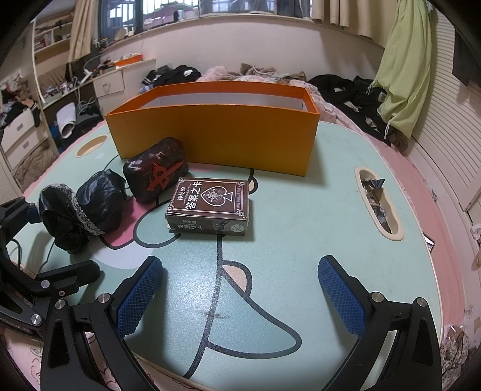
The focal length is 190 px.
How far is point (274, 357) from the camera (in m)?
0.083
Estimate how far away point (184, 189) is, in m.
0.145
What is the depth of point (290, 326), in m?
0.095
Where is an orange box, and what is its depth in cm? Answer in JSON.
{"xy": [261, 122], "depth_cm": 15.4}
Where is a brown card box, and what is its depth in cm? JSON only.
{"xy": [204, 205], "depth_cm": 13.4}
